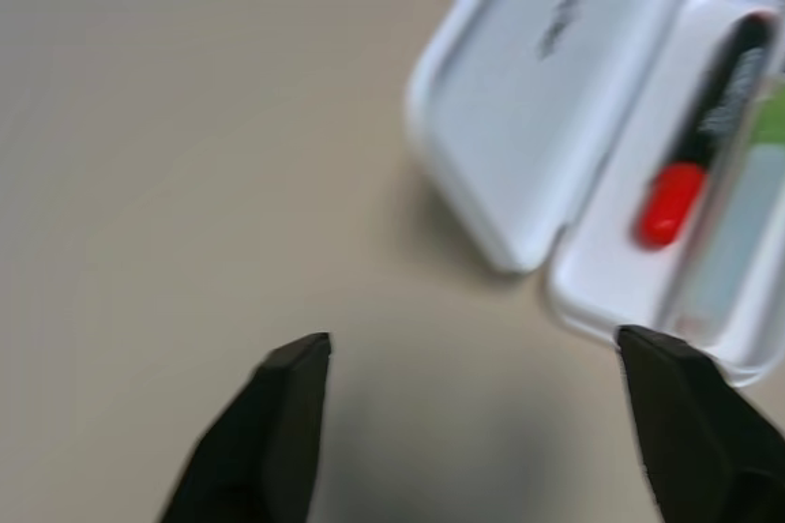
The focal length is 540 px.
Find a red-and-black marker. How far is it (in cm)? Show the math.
Pixel: (714, 119)
Edges: (688, 120), (727, 139)
Size in the image = √((727 - 688)² + (139 - 120)²) = 43 px
Physical size ≈ 1.7 cm
Distance from the camera = focal length · physical size / size in the image = 540 · 1.7 / 43 = 21.3 cm
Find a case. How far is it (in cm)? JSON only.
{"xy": [548, 108], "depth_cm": 20.1}
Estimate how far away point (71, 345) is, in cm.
22.2
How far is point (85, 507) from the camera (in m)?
0.20
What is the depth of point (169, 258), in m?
0.23
